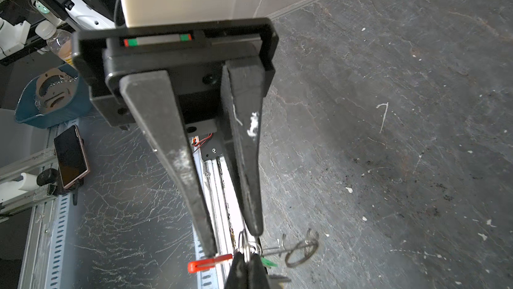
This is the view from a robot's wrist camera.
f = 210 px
1. Going by the picture alone, is the phone up or down from the blue tray seen at column 28, row 115? One word. Format: JSON
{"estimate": "down"}
2. At a 10 centimeters opening, is the phone too wide for the gripper fingers? Format: JSON
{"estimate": false}
3. Give the horizontal direction the phone has to move in to be centred in the image. Format: JSON
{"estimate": "right"}
